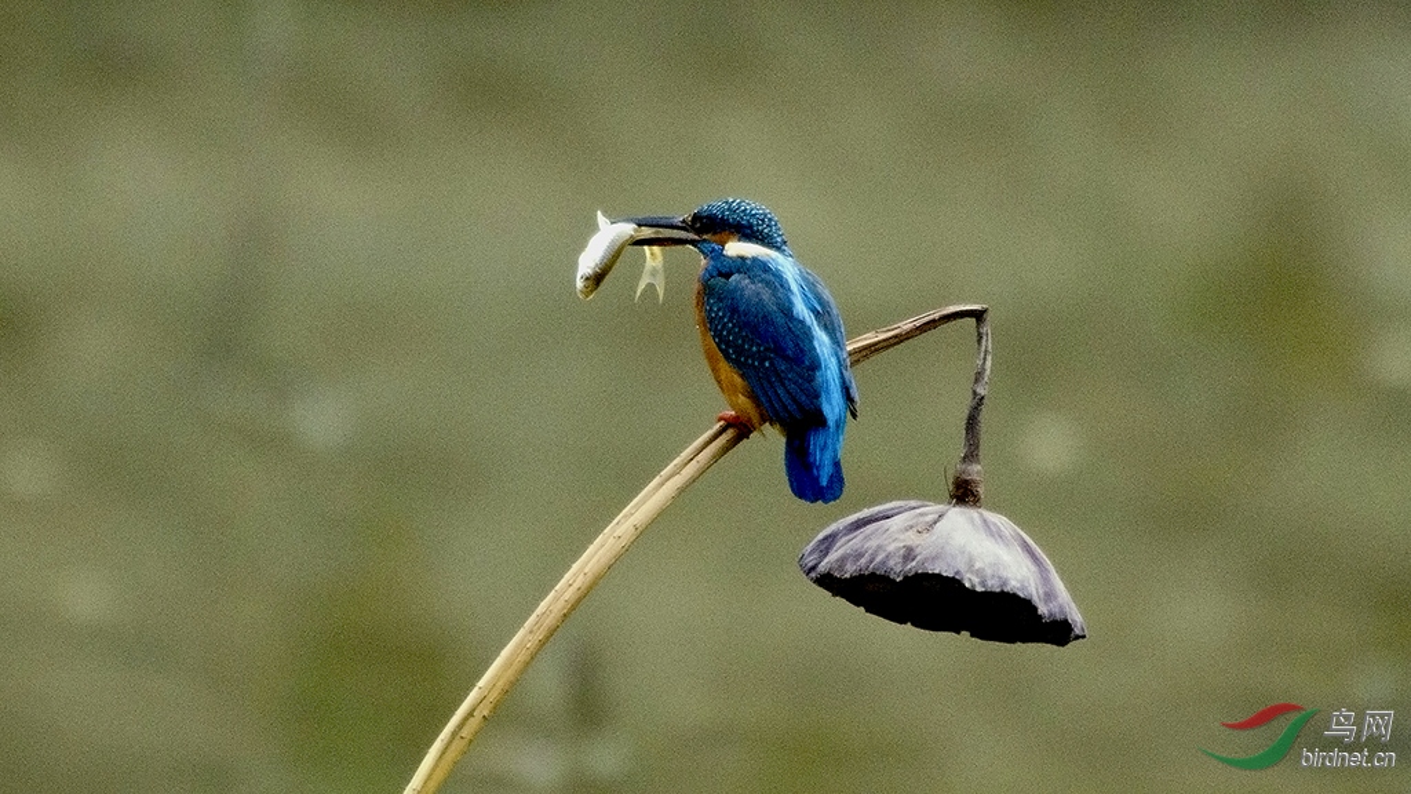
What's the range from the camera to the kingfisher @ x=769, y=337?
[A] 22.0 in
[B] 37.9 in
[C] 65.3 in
B
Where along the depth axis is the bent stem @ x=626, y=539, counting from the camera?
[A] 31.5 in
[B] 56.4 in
A
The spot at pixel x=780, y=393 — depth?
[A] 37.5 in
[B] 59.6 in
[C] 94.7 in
A
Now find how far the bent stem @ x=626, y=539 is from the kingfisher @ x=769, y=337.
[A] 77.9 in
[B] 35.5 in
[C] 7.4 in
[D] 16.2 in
C
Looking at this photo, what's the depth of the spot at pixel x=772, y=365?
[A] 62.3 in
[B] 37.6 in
B
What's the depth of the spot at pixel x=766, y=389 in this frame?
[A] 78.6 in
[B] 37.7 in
B
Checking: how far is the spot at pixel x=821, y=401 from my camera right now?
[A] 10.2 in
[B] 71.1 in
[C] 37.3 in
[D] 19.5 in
C
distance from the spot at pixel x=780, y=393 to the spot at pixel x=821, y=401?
0.7 in.
